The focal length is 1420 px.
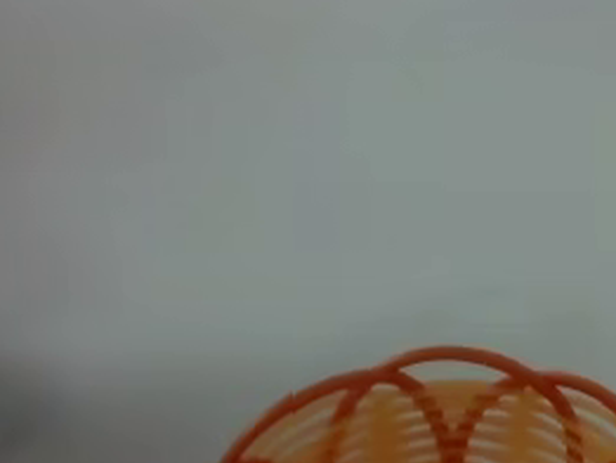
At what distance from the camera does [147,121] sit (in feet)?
1.277

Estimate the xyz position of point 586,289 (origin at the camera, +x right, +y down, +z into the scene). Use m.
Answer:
(0.072, 0.015, 0.365)

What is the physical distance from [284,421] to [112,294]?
0.055 m

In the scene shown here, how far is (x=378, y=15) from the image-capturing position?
0.415 metres

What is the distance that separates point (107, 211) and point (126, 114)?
0.105ft

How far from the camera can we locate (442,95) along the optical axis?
1.313 feet

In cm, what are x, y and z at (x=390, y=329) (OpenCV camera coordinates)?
(2.0, 2.4, 35.5)

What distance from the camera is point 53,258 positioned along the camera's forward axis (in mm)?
363

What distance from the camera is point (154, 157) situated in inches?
15.06

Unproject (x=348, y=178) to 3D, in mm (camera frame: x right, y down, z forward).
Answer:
(11, -14, 382)

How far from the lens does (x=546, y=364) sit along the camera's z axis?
0.350 meters

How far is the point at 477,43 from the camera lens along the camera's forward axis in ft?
1.351

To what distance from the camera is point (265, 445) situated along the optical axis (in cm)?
33.2

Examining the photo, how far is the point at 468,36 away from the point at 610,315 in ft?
0.322

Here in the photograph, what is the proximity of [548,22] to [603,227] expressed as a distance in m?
0.073

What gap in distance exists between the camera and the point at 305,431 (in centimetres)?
33.3

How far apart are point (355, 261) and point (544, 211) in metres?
0.054

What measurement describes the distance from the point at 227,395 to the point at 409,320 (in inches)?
1.96
